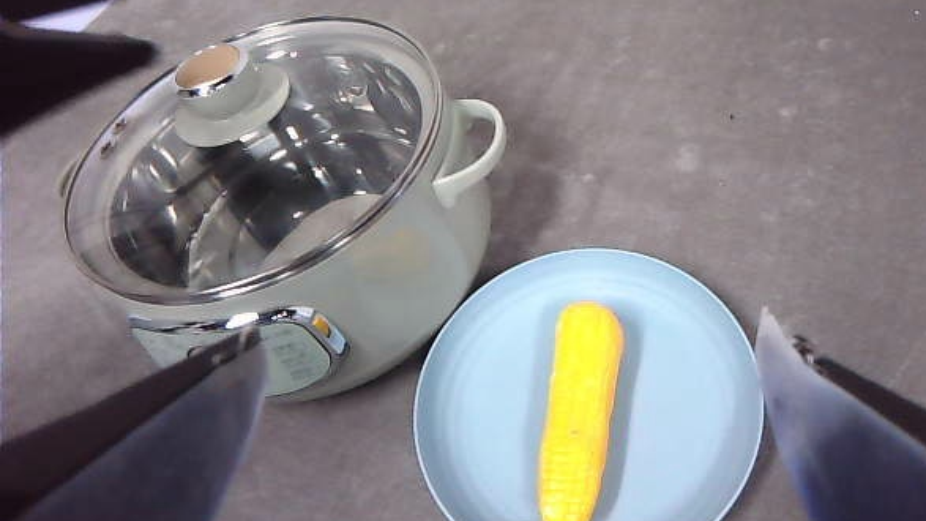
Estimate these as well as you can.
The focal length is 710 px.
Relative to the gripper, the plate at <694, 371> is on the right.
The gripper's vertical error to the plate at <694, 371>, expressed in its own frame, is 6.7 inches down.
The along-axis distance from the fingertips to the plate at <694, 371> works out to 9.6 inches.
